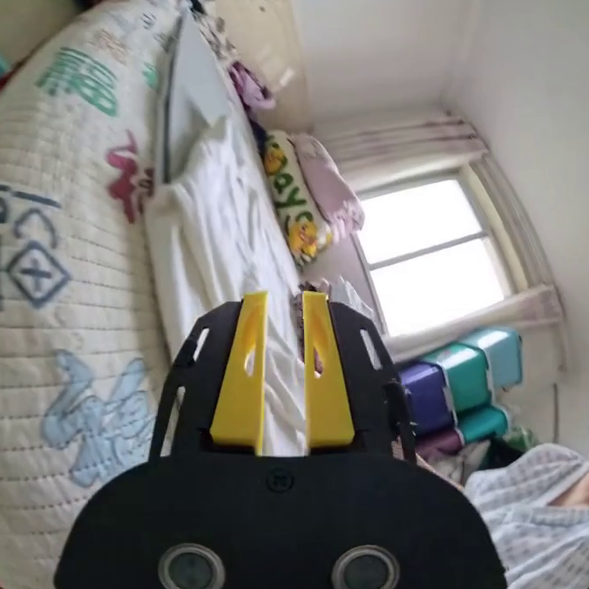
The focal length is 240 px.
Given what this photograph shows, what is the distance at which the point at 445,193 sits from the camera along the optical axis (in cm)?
236.6

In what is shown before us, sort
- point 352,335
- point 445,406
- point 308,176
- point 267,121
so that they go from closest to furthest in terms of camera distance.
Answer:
point 352,335
point 445,406
point 308,176
point 267,121

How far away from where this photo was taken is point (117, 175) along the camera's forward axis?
177mm

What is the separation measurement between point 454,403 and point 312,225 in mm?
1524

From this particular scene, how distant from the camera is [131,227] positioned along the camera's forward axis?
0.185m

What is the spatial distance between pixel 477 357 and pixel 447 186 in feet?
6.755

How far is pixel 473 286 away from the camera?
2157 mm

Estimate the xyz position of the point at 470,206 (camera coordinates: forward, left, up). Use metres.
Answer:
(2.280, -2.024, 0.995)

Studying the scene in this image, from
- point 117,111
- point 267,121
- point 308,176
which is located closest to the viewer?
point 117,111

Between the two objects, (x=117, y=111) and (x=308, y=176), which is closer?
(x=117, y=111)

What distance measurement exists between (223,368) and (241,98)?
2.085 metres

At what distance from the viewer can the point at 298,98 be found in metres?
1.989

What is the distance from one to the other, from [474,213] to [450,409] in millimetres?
2176

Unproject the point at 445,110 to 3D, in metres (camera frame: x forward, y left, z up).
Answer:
(2.180, -1.920, 2.277)

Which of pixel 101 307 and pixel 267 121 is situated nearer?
pixel 101 307

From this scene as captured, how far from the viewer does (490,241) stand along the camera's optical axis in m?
2.136

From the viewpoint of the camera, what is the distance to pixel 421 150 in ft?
6.744

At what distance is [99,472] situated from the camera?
8.6 centimetres

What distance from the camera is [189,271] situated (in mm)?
215

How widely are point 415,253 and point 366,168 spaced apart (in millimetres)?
984

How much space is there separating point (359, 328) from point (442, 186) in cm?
311.5

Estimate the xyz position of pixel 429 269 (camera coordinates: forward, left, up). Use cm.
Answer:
(227.7, -137.6, 24.6)
